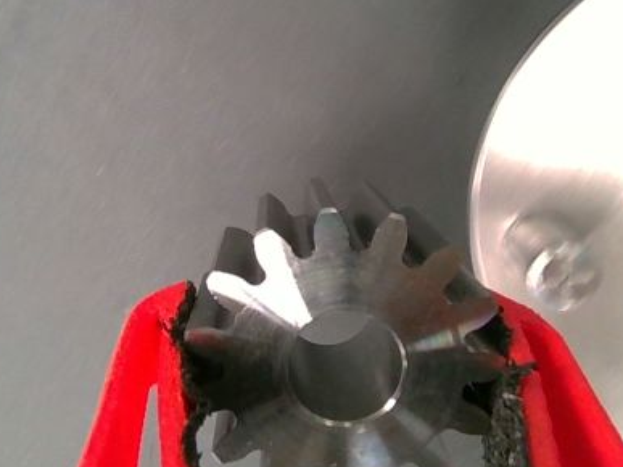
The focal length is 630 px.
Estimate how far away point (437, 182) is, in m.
0.158
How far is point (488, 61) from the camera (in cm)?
15.0
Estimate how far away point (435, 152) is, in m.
0.157
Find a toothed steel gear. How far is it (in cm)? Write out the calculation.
Position in the image: (335, 350)
Endpoints: (219, 252), (435, 438)
Size in the image = √((435 - 219)² + (438 - 252)²) = 285 px
Physical size ≈ 3.7 cm
Depth = focal length · physical size / size in the image = 630 · 3.7 / 285 = 8.2 cm
